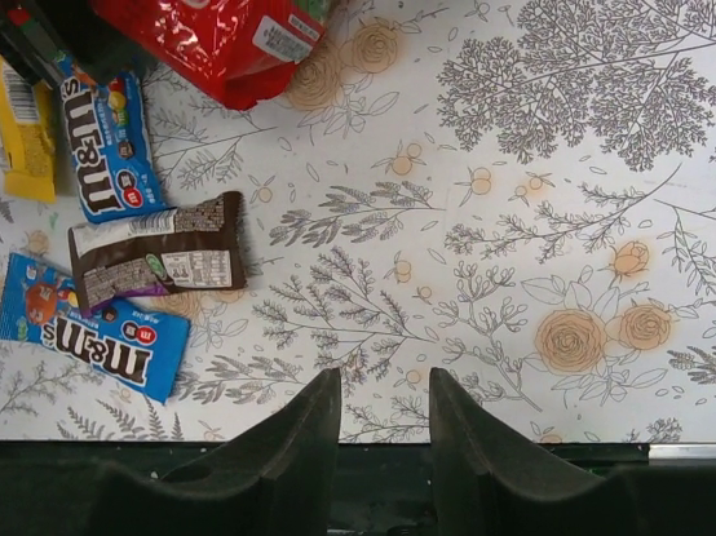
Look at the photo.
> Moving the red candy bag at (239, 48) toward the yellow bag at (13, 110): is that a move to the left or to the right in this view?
left
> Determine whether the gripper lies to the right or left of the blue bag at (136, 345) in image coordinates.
right
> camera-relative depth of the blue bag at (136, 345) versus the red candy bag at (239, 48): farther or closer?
farther
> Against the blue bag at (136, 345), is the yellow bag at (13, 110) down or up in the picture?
up
